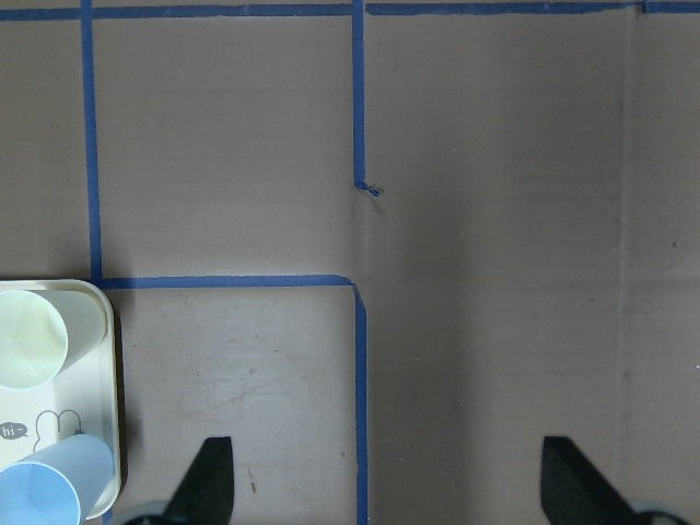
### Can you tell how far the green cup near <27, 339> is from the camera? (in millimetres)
468 millimetres

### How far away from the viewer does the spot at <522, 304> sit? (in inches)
18.4 inches

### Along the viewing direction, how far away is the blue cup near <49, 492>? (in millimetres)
453 millimetres

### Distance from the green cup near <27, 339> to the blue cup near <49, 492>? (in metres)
0.139 metres

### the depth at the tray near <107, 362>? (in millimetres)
469 millimetres

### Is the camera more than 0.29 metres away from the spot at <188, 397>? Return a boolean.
true

